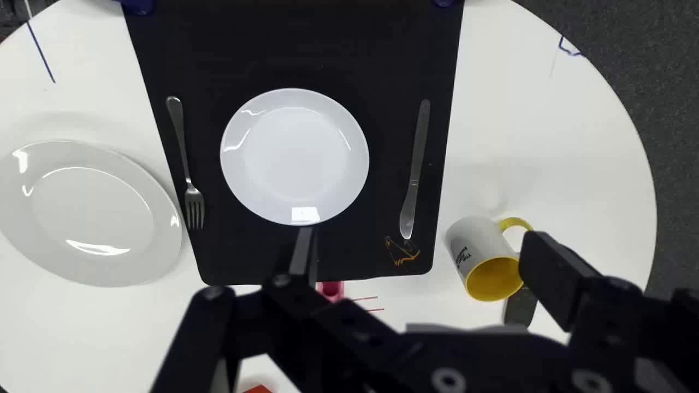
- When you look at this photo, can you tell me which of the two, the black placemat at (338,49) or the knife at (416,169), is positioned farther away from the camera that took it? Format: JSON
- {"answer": "knife"}
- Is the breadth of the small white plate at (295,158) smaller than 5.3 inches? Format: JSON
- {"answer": false}
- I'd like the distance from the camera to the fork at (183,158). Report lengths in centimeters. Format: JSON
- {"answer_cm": 48.2}
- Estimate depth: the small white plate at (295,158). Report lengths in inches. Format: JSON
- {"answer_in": 19.3}
